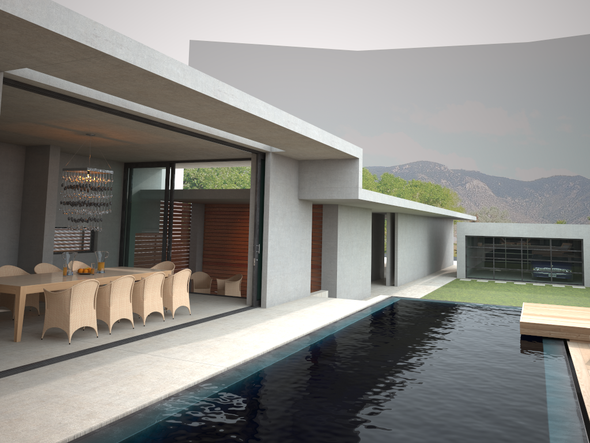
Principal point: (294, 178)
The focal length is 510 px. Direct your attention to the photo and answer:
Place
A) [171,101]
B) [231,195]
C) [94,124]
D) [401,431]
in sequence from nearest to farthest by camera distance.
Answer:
[401,431], [171,101], [94,124], [231,195]

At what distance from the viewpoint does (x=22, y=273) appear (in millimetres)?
9232

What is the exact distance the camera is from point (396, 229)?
20799 mm

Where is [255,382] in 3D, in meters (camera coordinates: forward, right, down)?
(5.62, -0.44, 2.25)

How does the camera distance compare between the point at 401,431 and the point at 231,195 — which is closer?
the point at 401,431

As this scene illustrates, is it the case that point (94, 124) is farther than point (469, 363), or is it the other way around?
point (94, 124)

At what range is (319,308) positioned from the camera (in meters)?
10.7

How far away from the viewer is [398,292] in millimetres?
18697

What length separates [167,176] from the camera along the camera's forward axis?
1293cm

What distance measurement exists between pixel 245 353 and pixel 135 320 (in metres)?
2.87

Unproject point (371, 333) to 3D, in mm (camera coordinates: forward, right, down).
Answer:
(8352, 1262, 2539)

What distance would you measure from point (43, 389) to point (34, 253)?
609 cm

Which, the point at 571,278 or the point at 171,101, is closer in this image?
the point at 171,101

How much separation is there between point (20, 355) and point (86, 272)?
2.52 meters

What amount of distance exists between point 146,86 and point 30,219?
6490mm

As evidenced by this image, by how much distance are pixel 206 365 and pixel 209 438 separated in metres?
2.12

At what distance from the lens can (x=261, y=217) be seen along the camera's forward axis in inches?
429

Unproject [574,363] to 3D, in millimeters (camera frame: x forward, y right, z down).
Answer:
(6762, 3715, 2446)

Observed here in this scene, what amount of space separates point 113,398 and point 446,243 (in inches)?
1163

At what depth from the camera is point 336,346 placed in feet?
24.3

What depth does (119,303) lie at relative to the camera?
7.87 meters

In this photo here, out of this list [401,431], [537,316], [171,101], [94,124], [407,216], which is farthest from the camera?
[407,216]

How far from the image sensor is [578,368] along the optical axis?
6.51 metres
